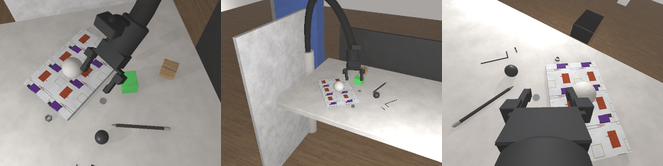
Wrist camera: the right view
- farther one between the book at [603, 111] and the ball at [585, 90]: The book.
- more distant of the hex key at [496, 59] / the pencil at [480, 108]: The hex key.
- which farther the coin at [536, 97] vs the nut at [558, 57]: The nut.
- the ball at [585, 90] / the coin at [536, 97] distance: 126 mm.
- the hex key at [496, 59] / the book at [603, 111] distance: 344 mm.
- lens-to-pixel [589, 11] distance: 1459 mm.
